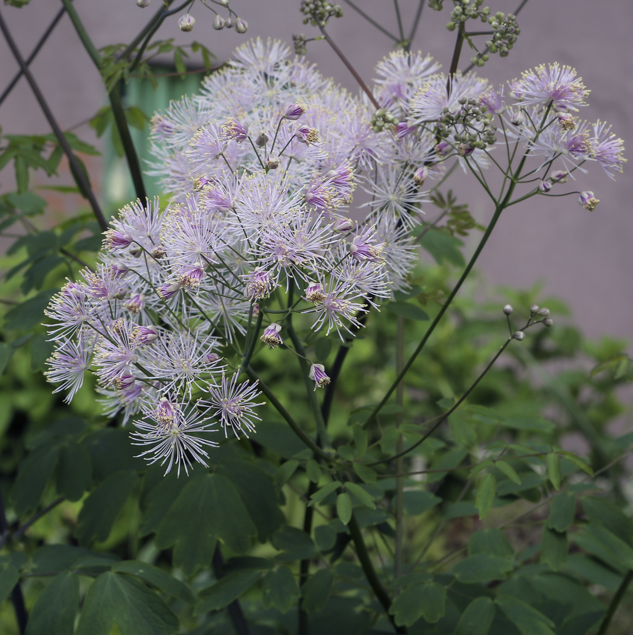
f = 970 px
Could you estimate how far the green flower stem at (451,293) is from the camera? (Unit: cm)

27.1 cm

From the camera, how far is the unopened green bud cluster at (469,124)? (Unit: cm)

28.7 cm

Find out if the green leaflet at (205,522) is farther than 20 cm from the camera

Yes

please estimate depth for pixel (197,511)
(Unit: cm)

31.3 cm

